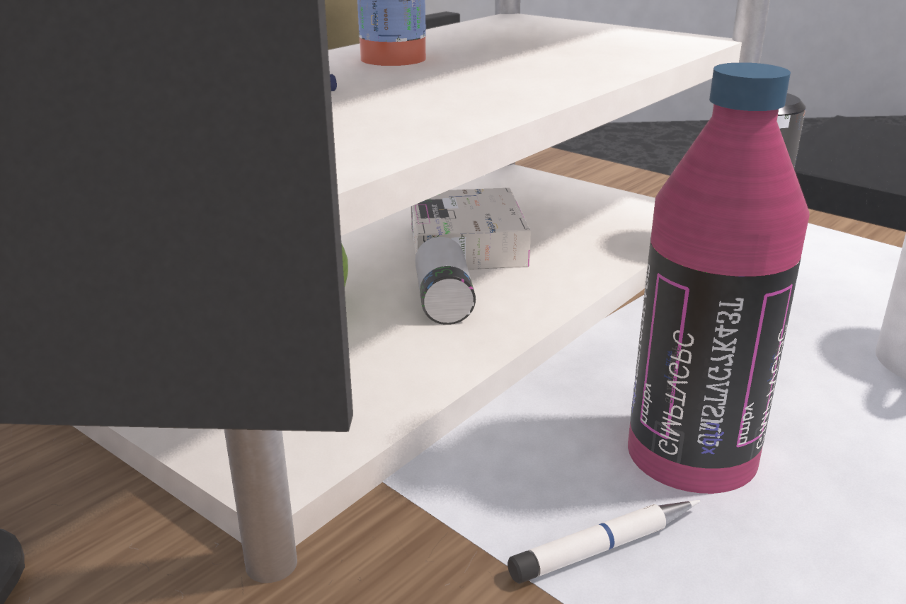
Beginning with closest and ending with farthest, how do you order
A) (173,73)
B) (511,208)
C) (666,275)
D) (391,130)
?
(173,73) → (666,275) → (391,130) → (511,208)

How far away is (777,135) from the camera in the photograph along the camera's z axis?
1.143ft

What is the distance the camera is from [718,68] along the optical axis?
0.349m

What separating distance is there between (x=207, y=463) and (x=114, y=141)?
234 millimetres

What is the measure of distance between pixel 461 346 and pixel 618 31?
12.17 inches

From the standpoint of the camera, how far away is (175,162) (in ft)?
0.656

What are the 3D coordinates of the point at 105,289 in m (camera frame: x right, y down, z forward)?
(-0.089, -0.003, 0.217)

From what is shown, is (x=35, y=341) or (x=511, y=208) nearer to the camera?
(x=35, y=341)

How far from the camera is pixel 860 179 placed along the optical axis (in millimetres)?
2009

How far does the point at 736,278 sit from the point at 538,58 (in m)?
0.268

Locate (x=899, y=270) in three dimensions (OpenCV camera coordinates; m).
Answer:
(0.258, -0.018, 0.491)

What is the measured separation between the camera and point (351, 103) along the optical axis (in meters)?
0.459

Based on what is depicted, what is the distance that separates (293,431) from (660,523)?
0.591 feet

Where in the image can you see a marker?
(594, 540)

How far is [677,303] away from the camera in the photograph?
37.0 cm

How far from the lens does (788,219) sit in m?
0.348

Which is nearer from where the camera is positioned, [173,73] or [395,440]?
[173,73]

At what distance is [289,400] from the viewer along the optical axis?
0.230m

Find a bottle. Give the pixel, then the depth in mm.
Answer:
(719, 291), 357 mm
